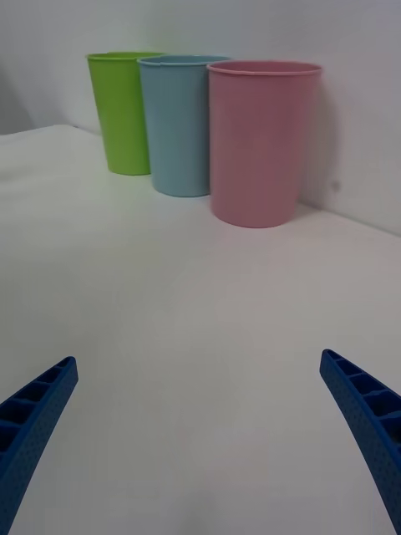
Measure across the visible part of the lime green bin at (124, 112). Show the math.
True size ≈ 26.9 cm
Edge pixels: (126, 52), (126, 175)
Apparent size = 175 − 52 = 123 px
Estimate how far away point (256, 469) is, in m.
0.243
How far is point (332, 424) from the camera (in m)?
0.271
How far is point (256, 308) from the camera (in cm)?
38.2
